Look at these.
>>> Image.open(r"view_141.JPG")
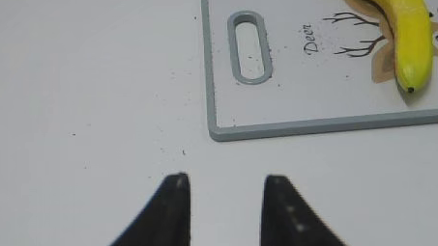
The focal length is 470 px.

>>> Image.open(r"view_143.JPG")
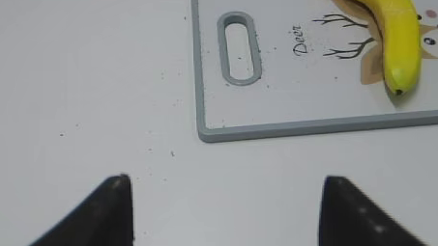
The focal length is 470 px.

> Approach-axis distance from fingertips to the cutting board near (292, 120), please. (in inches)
11
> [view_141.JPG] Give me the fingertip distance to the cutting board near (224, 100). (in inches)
13
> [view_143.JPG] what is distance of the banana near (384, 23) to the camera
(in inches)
18
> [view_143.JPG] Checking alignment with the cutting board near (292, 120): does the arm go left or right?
right
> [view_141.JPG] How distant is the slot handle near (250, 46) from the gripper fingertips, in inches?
15
